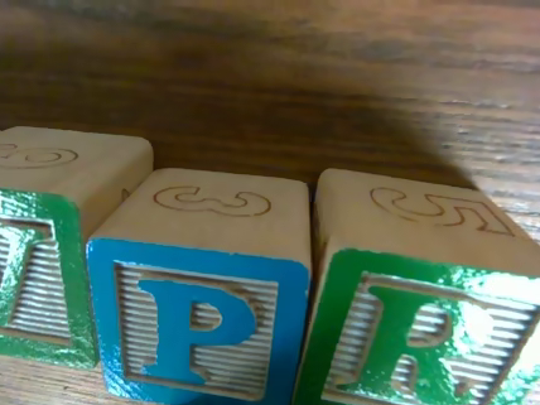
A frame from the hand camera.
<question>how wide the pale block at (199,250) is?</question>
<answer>Best guess: 3.0 centimeters.</answer>
